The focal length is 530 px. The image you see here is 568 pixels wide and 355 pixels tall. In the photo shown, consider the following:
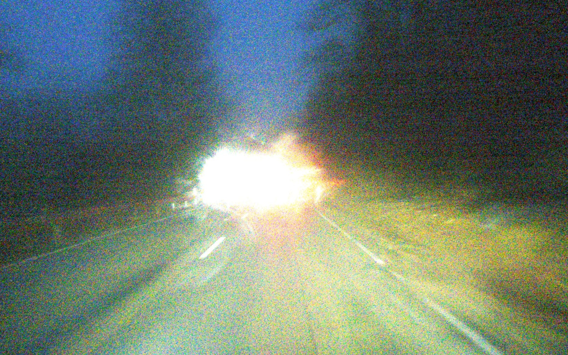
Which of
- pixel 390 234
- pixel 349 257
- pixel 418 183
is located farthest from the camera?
pixel 418 183

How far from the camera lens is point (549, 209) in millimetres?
10399

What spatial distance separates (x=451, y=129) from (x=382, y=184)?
11.4 metres

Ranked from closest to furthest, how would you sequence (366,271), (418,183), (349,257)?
(366,271) < (349,257) < (418,183)

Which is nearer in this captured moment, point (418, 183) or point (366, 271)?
point (366, 271)

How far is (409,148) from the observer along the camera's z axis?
29.9 metres

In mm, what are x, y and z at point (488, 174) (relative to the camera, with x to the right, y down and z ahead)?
(7347, -106, 19100)

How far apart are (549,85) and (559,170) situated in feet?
7.66

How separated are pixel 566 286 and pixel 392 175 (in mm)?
27616

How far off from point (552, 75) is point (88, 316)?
39.5 ft

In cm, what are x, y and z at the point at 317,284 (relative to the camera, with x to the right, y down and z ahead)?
(50, 154, 804)

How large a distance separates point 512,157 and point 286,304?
12.7 m

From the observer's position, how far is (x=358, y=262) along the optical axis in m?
10.6

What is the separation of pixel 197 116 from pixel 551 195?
5166cm

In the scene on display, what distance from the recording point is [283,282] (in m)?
8.23

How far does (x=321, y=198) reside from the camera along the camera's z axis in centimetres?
3974

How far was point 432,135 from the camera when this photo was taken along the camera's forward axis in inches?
948

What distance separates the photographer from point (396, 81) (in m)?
27.4

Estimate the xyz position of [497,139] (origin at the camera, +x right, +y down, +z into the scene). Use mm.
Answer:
(6566, -1121, 16290)

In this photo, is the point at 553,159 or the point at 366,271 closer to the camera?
the point at 366,271

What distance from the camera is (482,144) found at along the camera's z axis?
59.4 feet

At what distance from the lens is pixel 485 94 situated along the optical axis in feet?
54.7

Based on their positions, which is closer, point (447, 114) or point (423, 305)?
point (423, 305)
